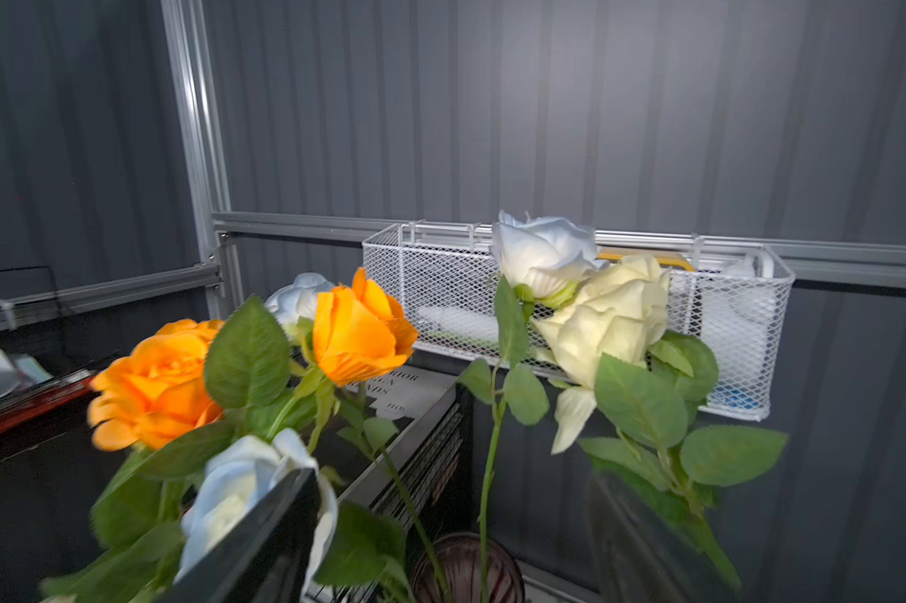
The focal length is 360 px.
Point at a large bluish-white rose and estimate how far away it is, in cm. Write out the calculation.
Position in the image: (543, 249)
Opposite edges: (493, 256), (596, 266)
Apparent span = sqrt((596 - 493)^2 + (266 - 256)^2) = 103 px
Actual span: about 6.5 cm
Depth = focal length * actual span / apparent span = 360 * 6.5 / 103 = 22.7 cm
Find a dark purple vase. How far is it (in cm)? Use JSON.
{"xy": [458, 546], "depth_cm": 32.6}
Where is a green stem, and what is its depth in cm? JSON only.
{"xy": [444, 586], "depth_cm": 30.3}
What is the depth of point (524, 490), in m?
0.526
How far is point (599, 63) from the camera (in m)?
0.366
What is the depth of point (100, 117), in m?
0.516
